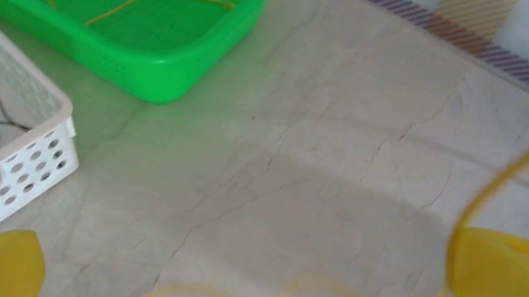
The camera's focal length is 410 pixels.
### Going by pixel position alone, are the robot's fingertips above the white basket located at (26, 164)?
no

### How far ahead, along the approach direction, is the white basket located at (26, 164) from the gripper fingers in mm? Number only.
170

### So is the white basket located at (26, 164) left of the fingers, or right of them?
left

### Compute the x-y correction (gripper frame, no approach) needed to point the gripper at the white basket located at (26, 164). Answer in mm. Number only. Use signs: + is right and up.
(-154, -96)

